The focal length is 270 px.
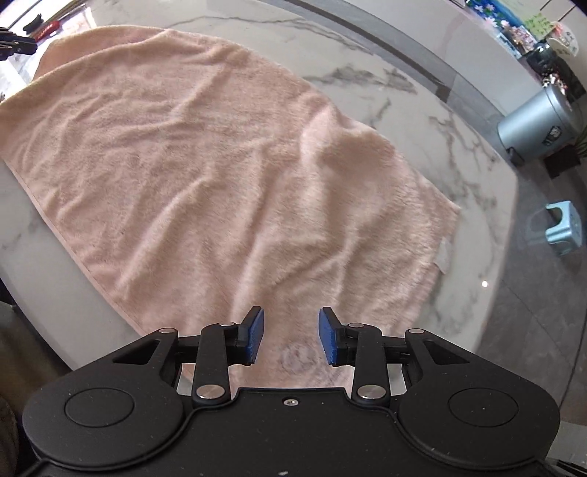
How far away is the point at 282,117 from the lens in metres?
0.275

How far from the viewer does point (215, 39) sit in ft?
0.909

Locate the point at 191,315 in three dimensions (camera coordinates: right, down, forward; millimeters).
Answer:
(-91, 61, 232)

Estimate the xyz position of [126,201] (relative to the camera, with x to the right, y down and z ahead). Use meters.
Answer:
(-0.165, -0.046, 0.234)

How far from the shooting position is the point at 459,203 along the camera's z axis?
0.306 metres

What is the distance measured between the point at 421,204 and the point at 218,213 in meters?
0.223

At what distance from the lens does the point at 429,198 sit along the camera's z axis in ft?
0.970

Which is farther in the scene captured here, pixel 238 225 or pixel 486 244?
pixel 486 244

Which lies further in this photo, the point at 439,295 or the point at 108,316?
the point at 439,295

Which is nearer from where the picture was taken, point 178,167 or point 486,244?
point 178,167

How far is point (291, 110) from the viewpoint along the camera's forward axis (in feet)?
0.911

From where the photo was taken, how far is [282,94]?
27.9 cm

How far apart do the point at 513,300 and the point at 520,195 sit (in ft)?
1.522

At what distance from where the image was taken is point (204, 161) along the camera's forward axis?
253 millimetres

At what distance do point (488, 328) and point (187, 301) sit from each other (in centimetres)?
93.8

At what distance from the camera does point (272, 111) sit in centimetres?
27.4

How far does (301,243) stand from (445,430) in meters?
0.226

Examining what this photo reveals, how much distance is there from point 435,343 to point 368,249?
0.650 ft

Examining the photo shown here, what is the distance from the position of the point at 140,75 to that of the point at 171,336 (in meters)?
0.336

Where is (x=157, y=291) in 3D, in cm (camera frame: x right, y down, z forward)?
(-12.5, 4.0, 23.0)

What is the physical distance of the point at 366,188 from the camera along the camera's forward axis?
283mm
